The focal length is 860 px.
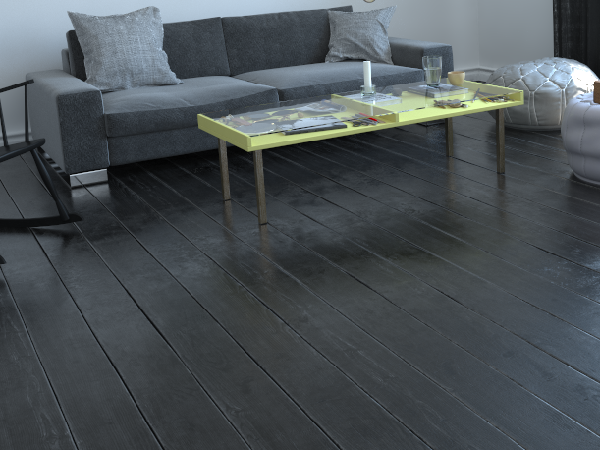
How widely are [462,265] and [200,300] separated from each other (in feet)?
2.98

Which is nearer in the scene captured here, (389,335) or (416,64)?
(389,335)

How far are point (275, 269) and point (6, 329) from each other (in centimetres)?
91

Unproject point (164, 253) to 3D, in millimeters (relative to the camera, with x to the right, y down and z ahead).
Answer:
(-518, 106, 3385)

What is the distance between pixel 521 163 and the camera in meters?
4.27

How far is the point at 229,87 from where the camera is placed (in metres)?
4.73

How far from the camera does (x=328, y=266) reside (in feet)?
10.3

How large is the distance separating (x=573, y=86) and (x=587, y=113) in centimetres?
107

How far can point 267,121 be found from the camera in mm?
10991

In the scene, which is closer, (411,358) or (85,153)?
(411,358)

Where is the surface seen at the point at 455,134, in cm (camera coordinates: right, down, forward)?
(90, -53, 499)

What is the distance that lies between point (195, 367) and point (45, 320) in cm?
66

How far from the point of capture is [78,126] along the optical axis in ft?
14.2

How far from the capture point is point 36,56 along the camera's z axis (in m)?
5.25

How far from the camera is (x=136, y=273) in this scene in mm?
3205

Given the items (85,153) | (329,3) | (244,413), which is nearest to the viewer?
(244,413)

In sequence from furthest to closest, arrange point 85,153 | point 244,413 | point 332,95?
point 332,95 → point 85,153 → point 244,413

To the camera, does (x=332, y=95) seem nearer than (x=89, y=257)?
No

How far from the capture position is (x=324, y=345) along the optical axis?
255 centimetres

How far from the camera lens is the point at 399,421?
214 centimetres

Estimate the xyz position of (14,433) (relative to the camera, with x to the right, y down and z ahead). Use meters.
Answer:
(-0.70, 0.50, 2.23)

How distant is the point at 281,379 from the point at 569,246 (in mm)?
1332

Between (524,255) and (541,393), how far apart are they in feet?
3.16
